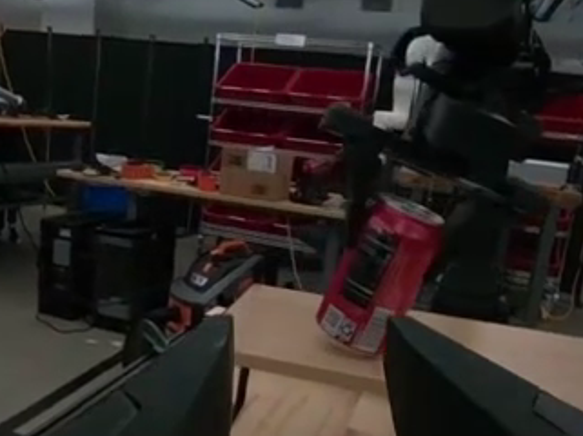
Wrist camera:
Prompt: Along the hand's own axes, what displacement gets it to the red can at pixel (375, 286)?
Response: right: 7.8 cm, down: 13.2 cm and forward: 32.2 cm

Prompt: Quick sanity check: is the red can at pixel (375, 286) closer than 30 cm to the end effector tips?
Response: no

